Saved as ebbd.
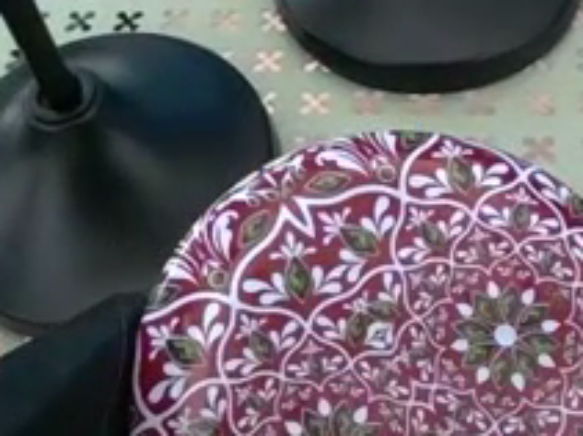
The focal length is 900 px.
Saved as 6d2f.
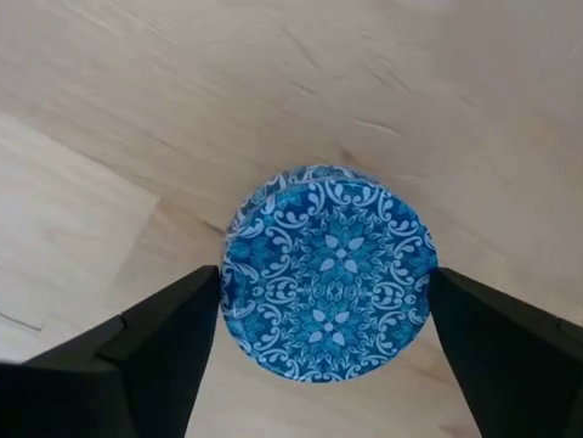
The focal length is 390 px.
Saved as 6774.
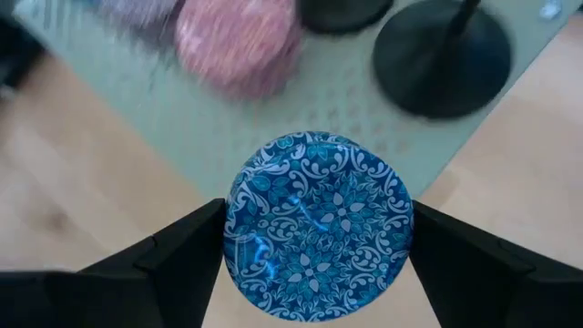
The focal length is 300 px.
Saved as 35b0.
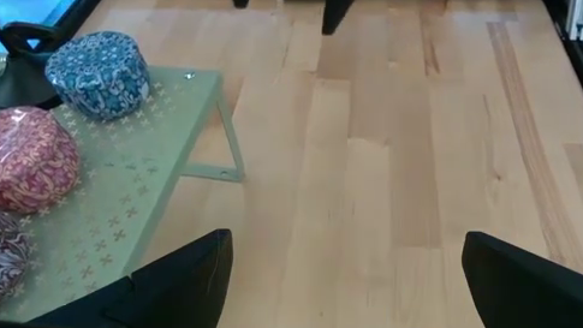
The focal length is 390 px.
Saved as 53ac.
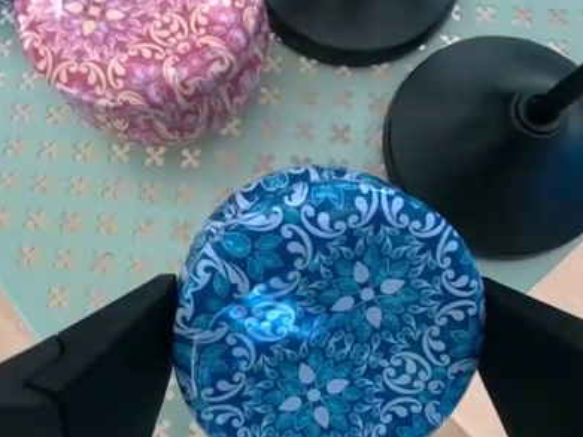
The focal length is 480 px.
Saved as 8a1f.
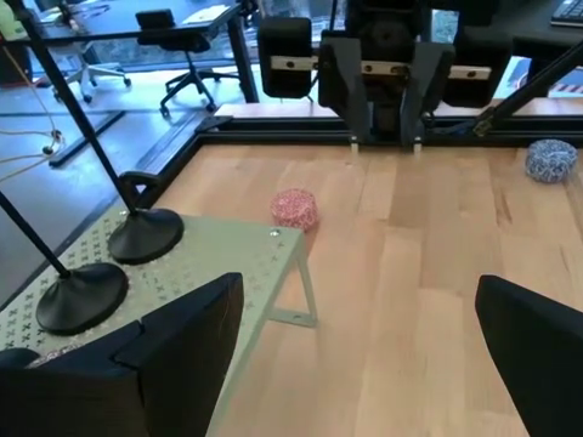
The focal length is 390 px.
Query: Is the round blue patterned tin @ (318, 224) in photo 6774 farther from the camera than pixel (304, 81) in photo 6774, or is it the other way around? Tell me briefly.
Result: Pixel (304, 81) in photo 6774, by depth.
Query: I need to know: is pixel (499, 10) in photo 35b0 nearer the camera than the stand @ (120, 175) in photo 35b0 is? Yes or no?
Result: No
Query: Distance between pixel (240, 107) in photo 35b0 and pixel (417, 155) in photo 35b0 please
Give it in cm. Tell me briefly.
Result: Estimated: 22.2 cm.
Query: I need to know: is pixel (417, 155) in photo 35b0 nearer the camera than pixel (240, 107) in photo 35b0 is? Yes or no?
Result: Yes
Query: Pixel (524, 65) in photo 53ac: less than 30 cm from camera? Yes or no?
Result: Yes
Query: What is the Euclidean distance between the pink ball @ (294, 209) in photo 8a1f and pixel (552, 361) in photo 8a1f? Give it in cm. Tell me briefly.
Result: Around 46.7 cm.
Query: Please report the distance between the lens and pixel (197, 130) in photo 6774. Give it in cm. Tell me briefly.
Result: Its depth is about 18.1 cm.
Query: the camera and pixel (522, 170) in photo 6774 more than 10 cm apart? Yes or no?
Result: Yes
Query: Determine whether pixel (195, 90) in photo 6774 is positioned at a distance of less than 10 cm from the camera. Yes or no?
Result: No
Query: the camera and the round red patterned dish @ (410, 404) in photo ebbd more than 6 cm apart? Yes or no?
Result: Yes
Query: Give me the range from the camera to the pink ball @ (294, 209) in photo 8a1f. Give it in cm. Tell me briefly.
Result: 53.5 cm or so.
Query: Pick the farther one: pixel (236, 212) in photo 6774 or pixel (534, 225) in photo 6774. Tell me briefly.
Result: Probably pixel (534, 225) in photo 6774.
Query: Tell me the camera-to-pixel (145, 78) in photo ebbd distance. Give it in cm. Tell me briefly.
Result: About 17.1 cm.
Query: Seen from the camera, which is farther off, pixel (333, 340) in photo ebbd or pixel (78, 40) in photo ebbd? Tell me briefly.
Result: Pixel (78, 40) in photo ebbd is more distant.
